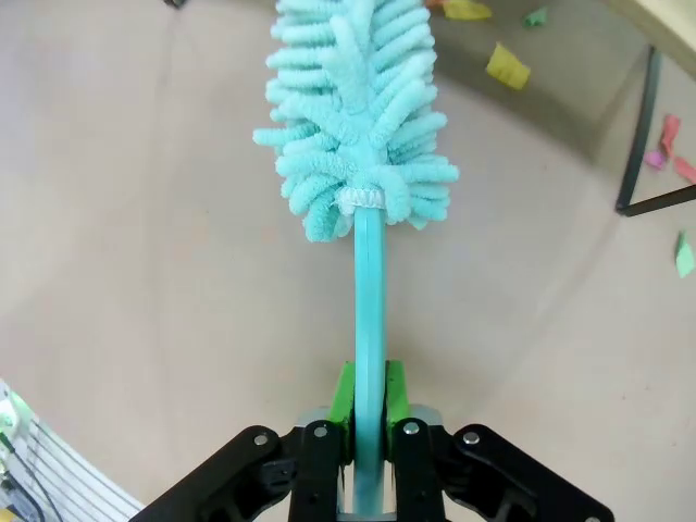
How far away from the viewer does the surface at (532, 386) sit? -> Approx. 0.229 metres
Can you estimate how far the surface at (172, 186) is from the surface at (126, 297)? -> Approx. 0.095 metres
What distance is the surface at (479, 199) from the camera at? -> Approx. 0.235 metres
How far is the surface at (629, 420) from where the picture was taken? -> Approx. 0.214 metres
